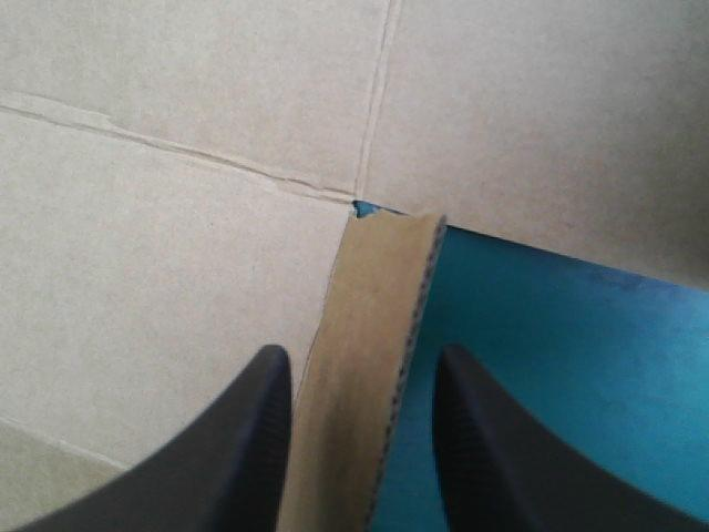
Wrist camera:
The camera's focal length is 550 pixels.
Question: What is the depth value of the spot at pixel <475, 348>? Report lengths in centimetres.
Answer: 15.9 centimetres

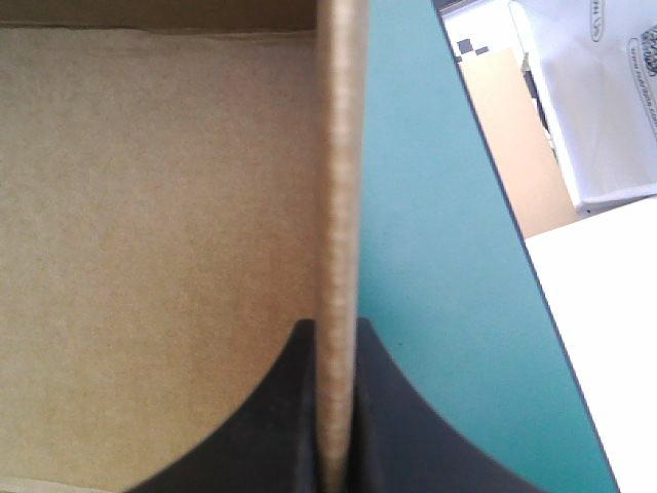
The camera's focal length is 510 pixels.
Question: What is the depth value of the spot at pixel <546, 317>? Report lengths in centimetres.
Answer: 25.6 centimetres

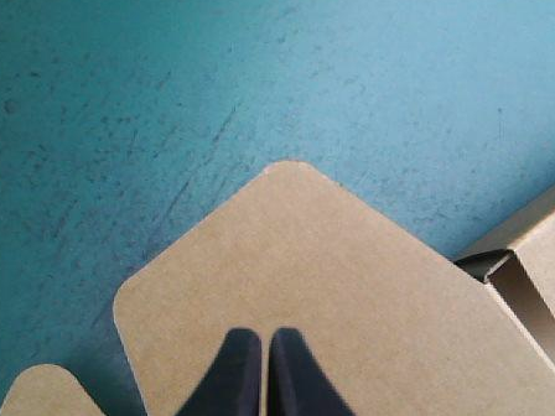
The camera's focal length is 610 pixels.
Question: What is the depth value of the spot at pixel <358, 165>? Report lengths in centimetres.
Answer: 37.8 centimetres

